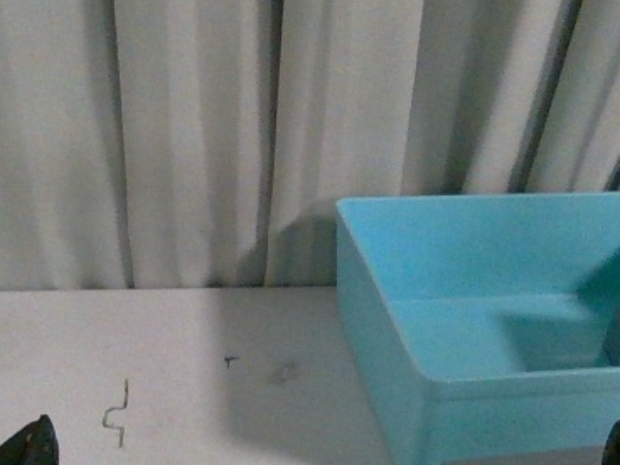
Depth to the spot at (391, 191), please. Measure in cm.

The spot at (391, 191) is at a depth of 58.7 cm.

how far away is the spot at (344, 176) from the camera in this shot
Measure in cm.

The camera sees the spot at (344, 176) at a depth of 57.2 cm.

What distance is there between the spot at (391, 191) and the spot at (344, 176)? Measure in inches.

The segment joining the spot at (391, 191) and the spot at (344, 176) has a length of 1.8 in.

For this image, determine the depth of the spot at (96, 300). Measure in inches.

The range from the camera to the spot at (96, 300) is 23.2 in.

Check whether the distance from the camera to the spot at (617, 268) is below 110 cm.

yep

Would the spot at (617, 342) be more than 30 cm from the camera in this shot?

yep

